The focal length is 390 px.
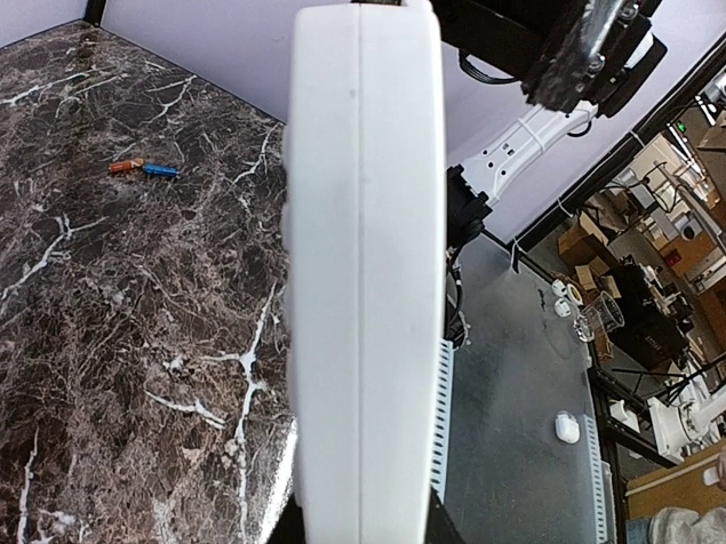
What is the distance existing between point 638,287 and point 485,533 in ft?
11.45

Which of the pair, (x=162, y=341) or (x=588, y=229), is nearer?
(x=162, y=341)

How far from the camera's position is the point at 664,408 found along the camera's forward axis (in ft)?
2.36

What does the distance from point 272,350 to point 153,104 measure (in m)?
0.40

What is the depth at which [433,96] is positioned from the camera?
0.04m

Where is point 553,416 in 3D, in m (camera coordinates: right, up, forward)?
(0.305, -0.229, 0.545)

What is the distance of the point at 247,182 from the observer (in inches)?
19.08

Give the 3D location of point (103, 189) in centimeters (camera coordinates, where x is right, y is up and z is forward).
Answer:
(-27.9, 9.0, 35.3)

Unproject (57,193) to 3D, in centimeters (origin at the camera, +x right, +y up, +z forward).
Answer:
(-31.7, 8.2, 31.6)

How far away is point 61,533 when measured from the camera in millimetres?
171

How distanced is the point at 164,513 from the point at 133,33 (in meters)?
0.82

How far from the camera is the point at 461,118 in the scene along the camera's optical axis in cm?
61.9

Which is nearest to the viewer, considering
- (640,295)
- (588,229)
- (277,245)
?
(277,245)

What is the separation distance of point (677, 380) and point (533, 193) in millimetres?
3690

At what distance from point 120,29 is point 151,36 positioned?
0.290ft

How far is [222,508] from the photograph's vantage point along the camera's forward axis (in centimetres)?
25.1

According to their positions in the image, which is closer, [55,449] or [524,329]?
[55,449]

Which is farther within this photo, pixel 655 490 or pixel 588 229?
pixel 588 229

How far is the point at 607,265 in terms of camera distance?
3.25 metres

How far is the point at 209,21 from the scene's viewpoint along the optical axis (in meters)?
0.57

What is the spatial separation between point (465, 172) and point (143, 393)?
42.4cm

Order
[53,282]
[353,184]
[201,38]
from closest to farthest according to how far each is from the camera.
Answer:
1. [353,184]
2. [53,282]
3. [201,38]

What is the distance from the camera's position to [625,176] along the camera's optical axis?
614mm
